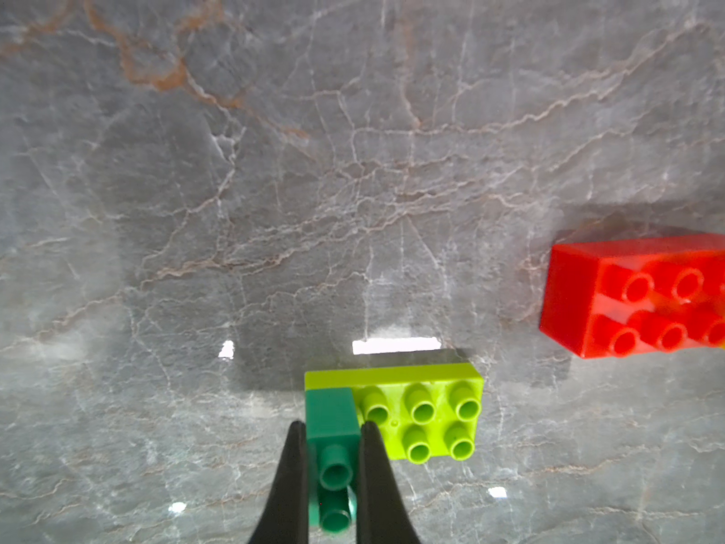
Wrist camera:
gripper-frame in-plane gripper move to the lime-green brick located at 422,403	Right by 29 millimetres / up by 12 millimetres.
